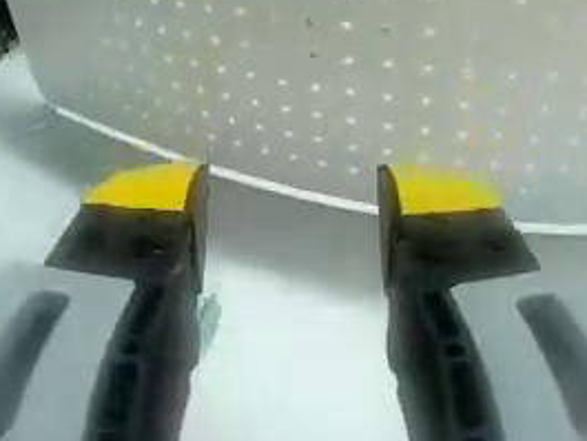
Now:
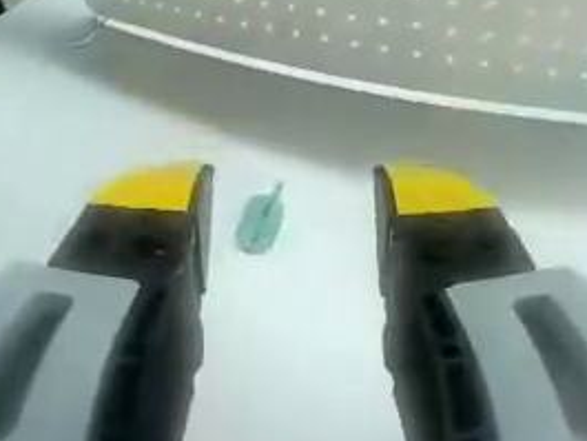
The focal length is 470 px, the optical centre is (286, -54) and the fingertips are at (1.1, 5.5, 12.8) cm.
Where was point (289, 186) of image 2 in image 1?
[226, 289]
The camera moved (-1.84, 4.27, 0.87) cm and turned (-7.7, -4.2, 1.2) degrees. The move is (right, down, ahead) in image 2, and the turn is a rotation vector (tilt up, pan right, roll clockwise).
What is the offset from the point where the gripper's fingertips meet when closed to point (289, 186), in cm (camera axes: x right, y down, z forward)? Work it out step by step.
Match in image 1: (226, 289)
Lens distortion: too large to triangulate
Depth by eye ≈ 30.0 cm
Right of the camera ≈ 0.2 cm
Down from the camera ≈ 16.9 cm
Offset = (right, down, depth) - fingertips = (0.2, 16.9, 30.0) - (1.1, 5.5, 12.8) = (-0.9, 11.4, 17.2) cm
Between the fingers? no
